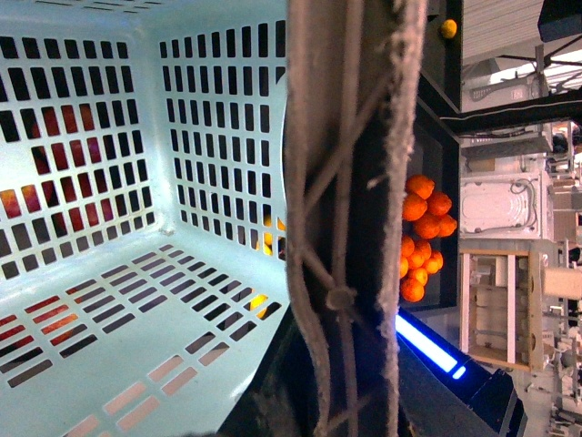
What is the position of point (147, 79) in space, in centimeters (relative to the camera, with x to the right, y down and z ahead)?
(-11.4, -11.4, 28.6)

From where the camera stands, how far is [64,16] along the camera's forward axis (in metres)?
0.235

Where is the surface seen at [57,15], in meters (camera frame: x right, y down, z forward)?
(-0.150, -0.134, 0.232)

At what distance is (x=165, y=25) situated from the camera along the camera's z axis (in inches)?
10.60

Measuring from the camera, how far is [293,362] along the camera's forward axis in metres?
0.065

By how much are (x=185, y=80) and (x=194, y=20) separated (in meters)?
0.043

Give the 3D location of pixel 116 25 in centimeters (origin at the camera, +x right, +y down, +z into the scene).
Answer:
(-12.8, -14.5, 26.5)

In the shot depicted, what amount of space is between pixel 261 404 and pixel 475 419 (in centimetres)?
3.3

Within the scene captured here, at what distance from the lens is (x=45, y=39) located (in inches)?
8.99

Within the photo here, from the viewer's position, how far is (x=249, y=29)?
9.26 inches

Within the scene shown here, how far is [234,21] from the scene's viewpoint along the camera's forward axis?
0.238 meters

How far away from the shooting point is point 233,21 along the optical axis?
239 mm

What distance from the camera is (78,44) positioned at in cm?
24.5

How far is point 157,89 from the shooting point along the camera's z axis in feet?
0.952
